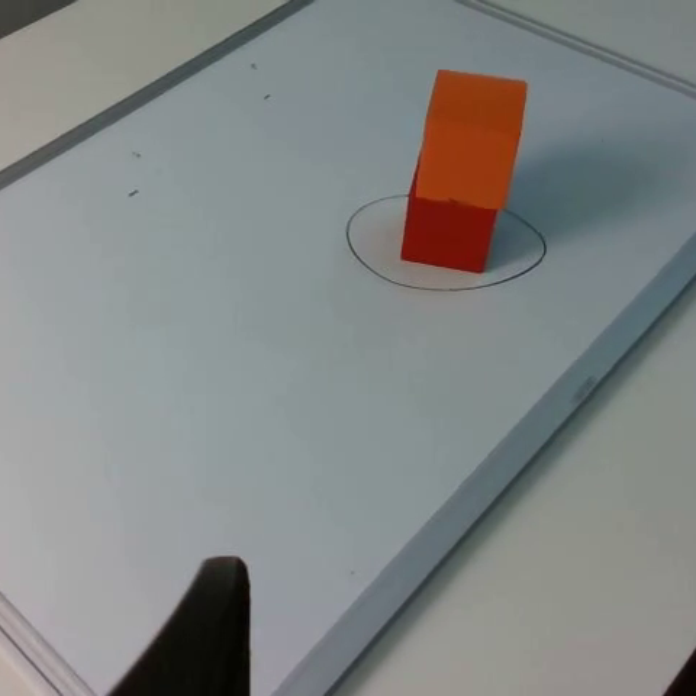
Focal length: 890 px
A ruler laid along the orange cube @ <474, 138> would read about 0.111 metres.
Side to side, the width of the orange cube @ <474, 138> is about 0.051 metres.
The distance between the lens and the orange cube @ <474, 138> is 0.466 metres.
